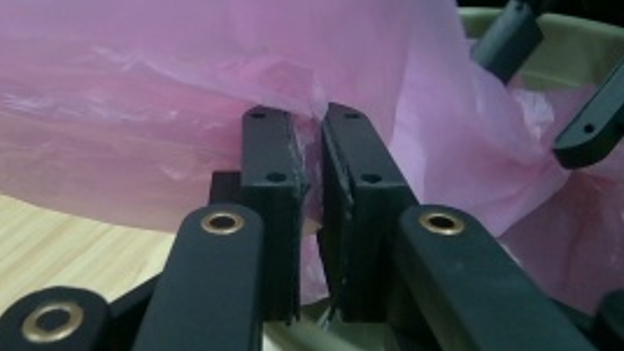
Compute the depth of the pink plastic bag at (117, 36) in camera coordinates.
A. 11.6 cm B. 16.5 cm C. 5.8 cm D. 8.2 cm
A
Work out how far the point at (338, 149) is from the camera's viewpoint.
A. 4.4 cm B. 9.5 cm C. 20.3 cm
B
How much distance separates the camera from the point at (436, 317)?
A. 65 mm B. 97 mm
A
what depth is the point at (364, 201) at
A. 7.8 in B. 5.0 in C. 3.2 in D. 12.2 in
C
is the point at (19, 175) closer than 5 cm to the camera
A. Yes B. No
B
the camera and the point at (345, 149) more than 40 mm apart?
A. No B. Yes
B
